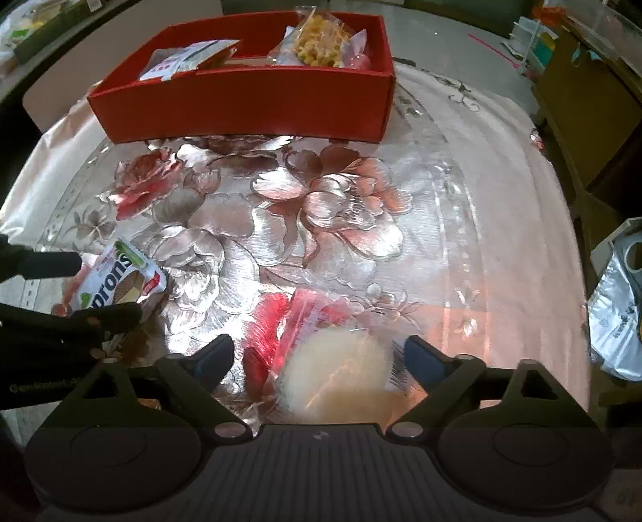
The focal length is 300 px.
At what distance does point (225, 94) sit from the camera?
20.3cm

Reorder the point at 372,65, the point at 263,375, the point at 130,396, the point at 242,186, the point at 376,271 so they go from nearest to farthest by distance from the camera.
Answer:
the point at 130,396 → the point at 263,375 → the point at 376,271 → the point at 242,186 → the point at 372,65

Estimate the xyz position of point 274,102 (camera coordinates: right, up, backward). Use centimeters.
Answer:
(-3.6, 12.4, -21.0)

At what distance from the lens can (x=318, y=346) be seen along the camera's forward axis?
0.380 ft

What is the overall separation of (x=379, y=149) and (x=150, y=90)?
0.204 meters

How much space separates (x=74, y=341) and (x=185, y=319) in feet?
0.275

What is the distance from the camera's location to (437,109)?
10.71 inches

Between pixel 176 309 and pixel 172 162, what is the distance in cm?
13.5

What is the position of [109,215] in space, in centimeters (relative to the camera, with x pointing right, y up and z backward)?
(-18.0, 4.1, -20.9)

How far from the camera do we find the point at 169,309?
0.580ft

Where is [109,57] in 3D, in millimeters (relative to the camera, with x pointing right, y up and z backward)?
(-343, 337, -311)

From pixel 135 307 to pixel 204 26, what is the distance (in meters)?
0.357

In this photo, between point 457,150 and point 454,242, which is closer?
point 454,242

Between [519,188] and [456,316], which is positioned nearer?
[456,316]

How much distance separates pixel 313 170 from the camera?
0.736ft

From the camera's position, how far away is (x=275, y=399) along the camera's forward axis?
15.5cm

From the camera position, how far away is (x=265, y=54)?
0.320 m

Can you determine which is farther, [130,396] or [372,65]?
[372,65]

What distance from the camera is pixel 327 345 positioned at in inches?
4.57

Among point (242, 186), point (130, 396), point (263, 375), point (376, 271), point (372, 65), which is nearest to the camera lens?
point (130, 396)

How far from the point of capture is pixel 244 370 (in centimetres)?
16.2

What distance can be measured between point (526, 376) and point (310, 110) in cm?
22.2

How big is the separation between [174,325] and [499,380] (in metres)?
0.178
